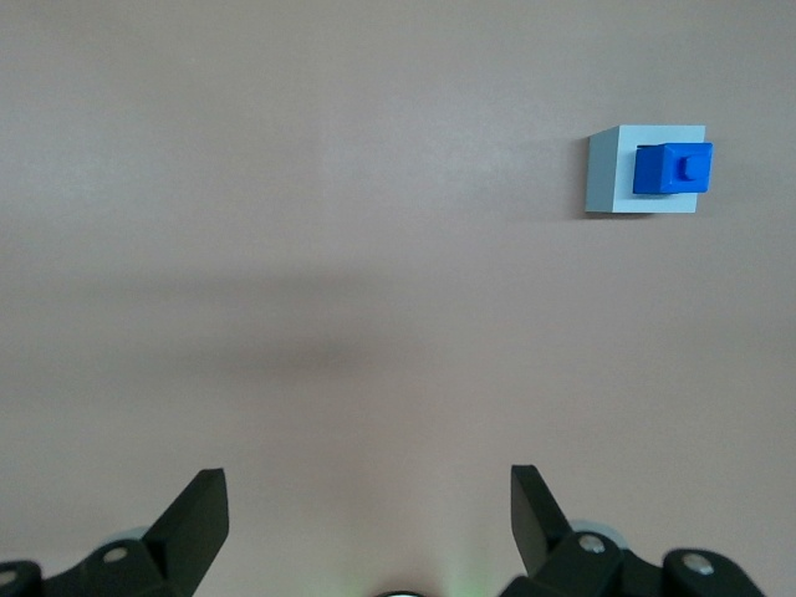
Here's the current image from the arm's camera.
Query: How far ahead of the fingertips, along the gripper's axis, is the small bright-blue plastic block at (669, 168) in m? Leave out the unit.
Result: 0.330
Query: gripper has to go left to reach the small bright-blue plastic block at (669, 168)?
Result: Nope.
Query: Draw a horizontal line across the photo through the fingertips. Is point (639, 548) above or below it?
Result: Below.
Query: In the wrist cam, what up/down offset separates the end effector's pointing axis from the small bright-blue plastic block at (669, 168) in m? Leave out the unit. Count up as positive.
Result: 0.140
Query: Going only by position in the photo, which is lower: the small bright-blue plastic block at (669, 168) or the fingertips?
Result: The fingertips.
